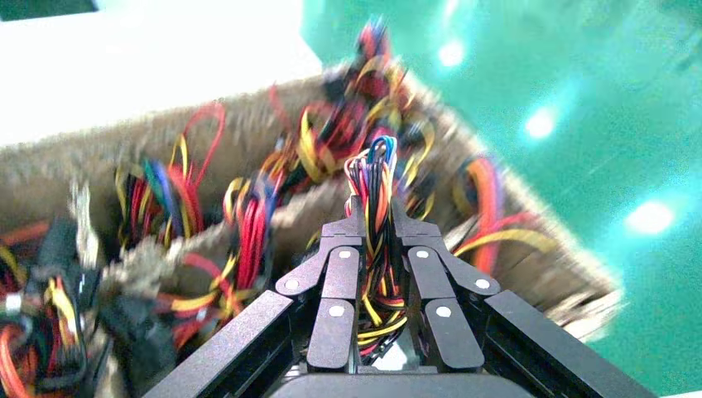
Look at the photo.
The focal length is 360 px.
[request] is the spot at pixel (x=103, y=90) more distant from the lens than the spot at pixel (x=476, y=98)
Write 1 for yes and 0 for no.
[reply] 0
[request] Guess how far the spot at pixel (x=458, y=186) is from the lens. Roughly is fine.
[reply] roughly 11 in
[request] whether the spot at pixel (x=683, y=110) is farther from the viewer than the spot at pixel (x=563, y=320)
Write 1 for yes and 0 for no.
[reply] 1
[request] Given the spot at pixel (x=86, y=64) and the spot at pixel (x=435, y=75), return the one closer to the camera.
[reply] the spot at pixel (x=86, y=64)
